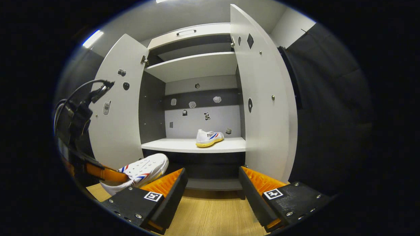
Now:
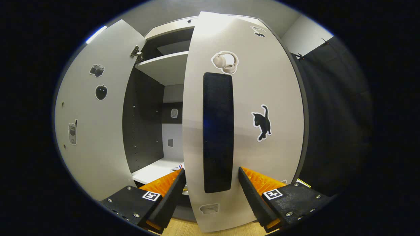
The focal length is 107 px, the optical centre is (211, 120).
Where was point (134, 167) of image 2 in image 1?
[143, 140]
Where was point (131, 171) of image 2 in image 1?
[141, 142]
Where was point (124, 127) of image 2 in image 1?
[139, 109]
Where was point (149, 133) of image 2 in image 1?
[155, 116]
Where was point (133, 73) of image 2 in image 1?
[143, 74]
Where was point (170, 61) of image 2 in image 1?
[168, 66]
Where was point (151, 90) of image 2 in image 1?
[156, 86]
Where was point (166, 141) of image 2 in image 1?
[167, 123]
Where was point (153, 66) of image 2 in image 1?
[157, 69]
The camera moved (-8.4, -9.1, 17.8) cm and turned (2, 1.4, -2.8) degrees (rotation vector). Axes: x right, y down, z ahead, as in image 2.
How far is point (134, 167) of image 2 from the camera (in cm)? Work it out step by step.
In image 1: (143, 140)
Lens distortion: too large to triangulate
Estimated depth ≈ 29.3 cm
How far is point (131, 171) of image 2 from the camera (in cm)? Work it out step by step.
In image 1: (141, 142)
Lens distortion: too large to triangulate
Estimated depth ≈ 27.4 cm
